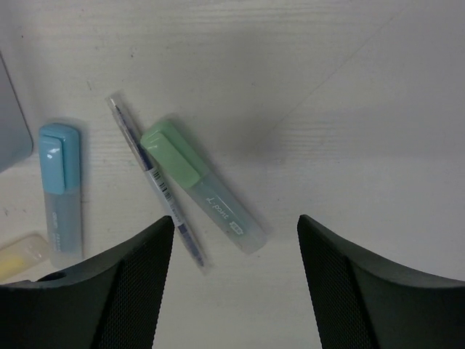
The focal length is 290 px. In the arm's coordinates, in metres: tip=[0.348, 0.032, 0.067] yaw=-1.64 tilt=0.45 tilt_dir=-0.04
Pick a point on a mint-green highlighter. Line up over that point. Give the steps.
Mint-green highlighter: at (200, 186)
Where the gripper would land: (237, 169)
Offset right in the picture ≈ -0.027 m
Offset up in the picture ≈ -0.012 m
Picture right, in the arm's axes = (cos(yaw), sin(yaw)) = (cos(-1.64), sin(-1.64)) = (-0.069, -0.998)
Picture up, in the arm's axes = (-sin(yaw), cos(yaw)) = (0.998, -0.069)
Move = offset right × picture right + offset up × picture up = -0.027 × (-0.069, -0.998) + (-0.012) × (0.998, -0.069) = (-0.010, 0.028) m
Target = tip + move = (0.348, 0.032) + (-0.010, 0.028) = (0.338, 0.060) m
Distance to move = √((-0.010)² + 0.028²) = 0.030 m
Already lined up (within 0.02 m)? 0.030 ≥ 0.02, so no
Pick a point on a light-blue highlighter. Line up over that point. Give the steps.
Light-blue highlighter: at (58, 186)
Where the gripper would land: (237, 169)
Offset right in the picture ≈ -0.122 m
Offset up in the picture ≈ -0.005 m
Picture right, in the arm's axes = (cos(yaw), sin(yaw)) = (cos(-1.64), sin(-1.64)) = (-0.069, -0.998)
Picture up, in the arm's axes = (-sin(yaw), cos(yaw)) = (0.998, -0.069)
Move = offset right × picture right + offset up × picture up = -0.122 × (-0.069, -0.998) + (-0.005) × (0.998, -0.069) = (0.003, 0.122) m
Target = tip + move = (0.348, 0.032) + (0.003, 0.122) = (0.351, 0.154) m
Distance to move = √(0.003² + 0.122²) = 0.122 m
Already lined up (within 0.02 m)? 0.122 ≥ 0.02, so no
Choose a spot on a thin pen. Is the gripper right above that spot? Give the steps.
Thin pen: at (156, 182)
Where the gripper would land: (237, 169)
Offset right in the picture ≈ -0.058 m
Offset up in the picture ≈ -0.008 m
Picture right, in the arm's axes = (cos(yaw), sin(yaw)) = (cos(-1.64), sin(-1.64)) = (-0.069, -0.998)
Picture up, in the arm's axes = (-sin(yaw), cos(yaw)) = (0.998, -0.069)
Move = offset right × picture right + offset up × picture up = -0.058 × (-0.069, -0.998) + (-0.008) × (0.998, -0.069) = (-0.004, 0.058) m
Target = tip + move = (0.348, 0.032) + (-0.004, 0.058) = (0.344, 0.090) m
Distance to move = √((-0.004)² + 0.058²) = 0.058 m
Lined up (within 0.02 m)? 0.058 ≥ 0.02, so no
